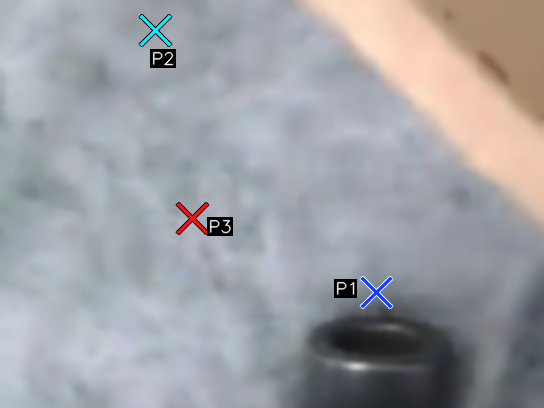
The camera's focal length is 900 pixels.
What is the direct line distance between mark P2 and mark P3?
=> 2.8cm.
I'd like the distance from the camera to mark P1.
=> 13.6cm.
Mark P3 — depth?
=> 14.0cm.
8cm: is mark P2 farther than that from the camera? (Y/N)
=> Y.
